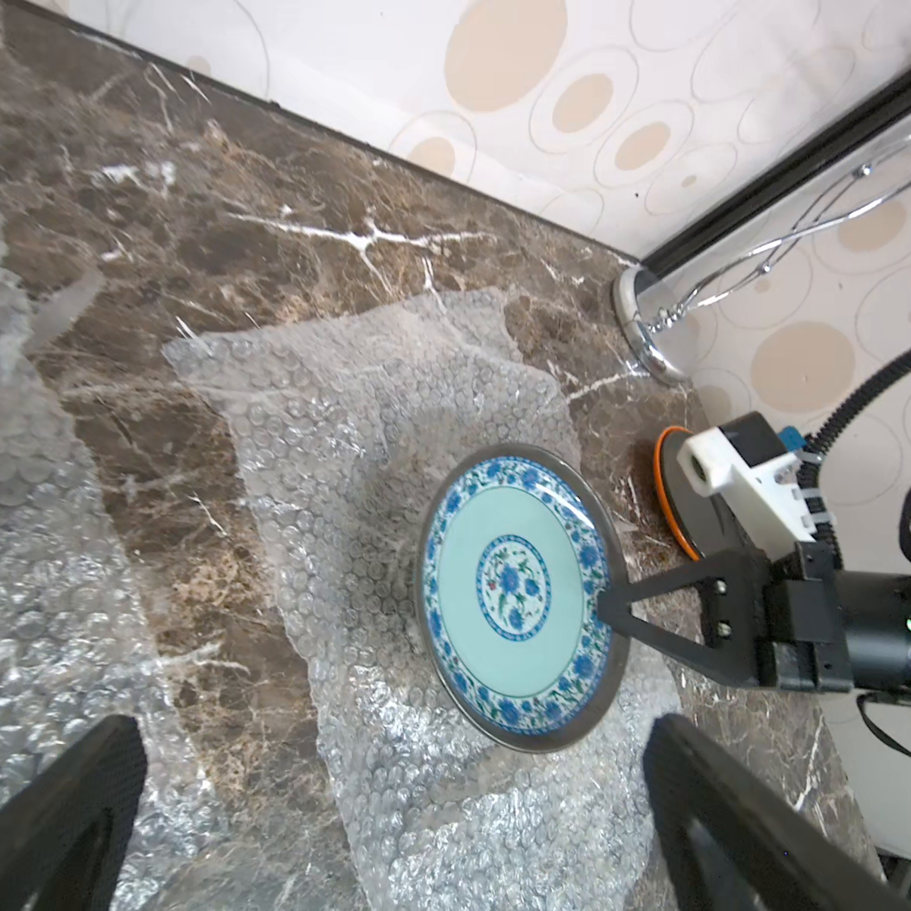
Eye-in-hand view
The blue-patterned plate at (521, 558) right of the gripper? Answer in JSON.

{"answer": true}

What is the projected distance from the fingertips to the blue-patterned plate along the approach direction (cm)? Roughly is fine. Answer in JSON.

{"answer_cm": 18}

